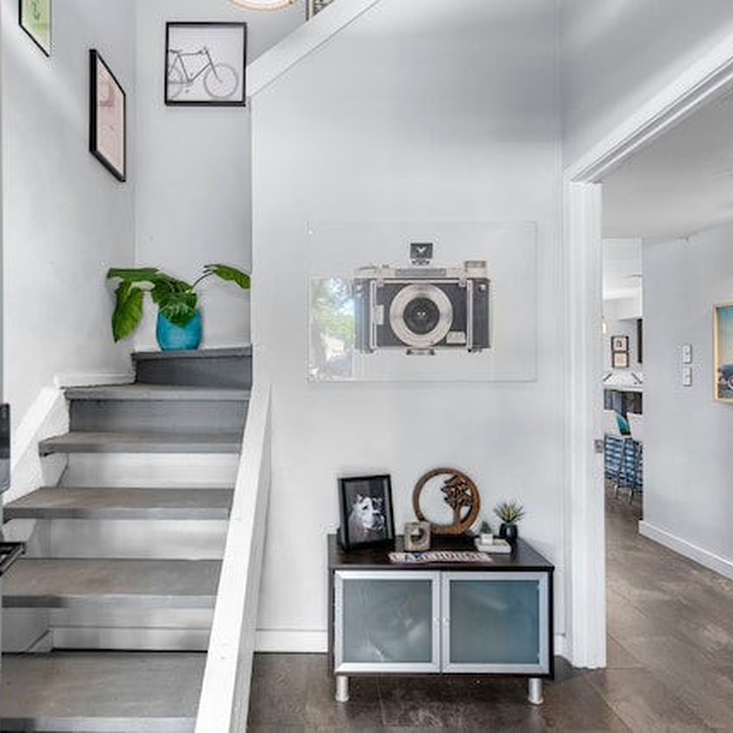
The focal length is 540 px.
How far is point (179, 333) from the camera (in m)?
2.924
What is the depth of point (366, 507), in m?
2.191
